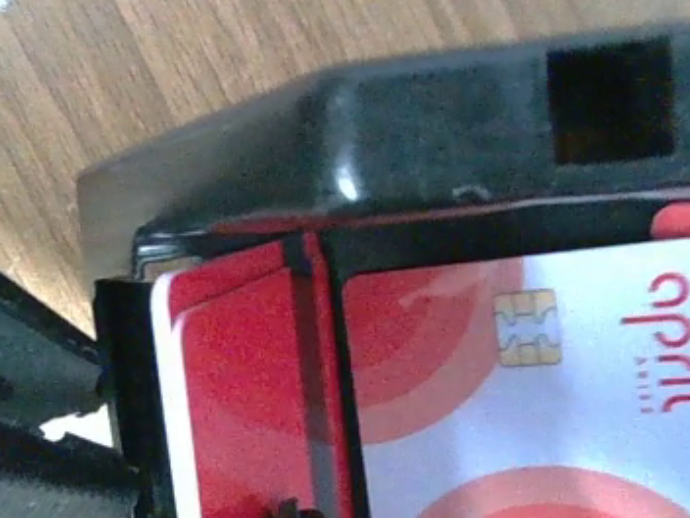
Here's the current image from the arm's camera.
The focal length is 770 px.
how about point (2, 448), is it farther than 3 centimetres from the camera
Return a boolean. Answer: True
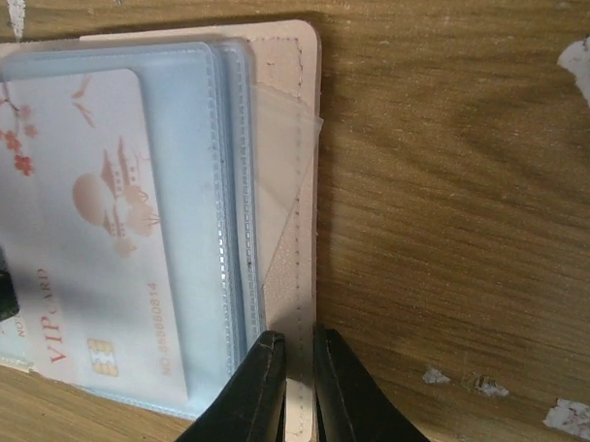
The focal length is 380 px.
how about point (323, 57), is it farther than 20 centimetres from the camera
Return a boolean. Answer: False
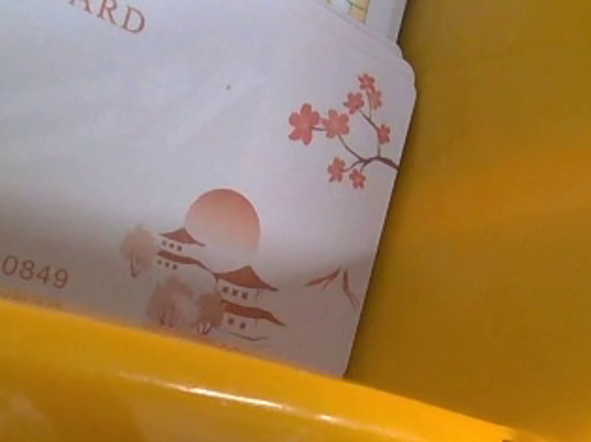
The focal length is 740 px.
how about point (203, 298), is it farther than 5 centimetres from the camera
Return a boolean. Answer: True
